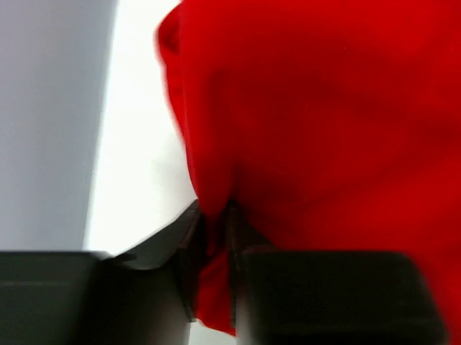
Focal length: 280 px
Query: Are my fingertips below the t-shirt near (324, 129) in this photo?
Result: yes
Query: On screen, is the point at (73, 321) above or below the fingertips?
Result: below
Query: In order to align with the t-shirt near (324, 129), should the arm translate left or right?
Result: right
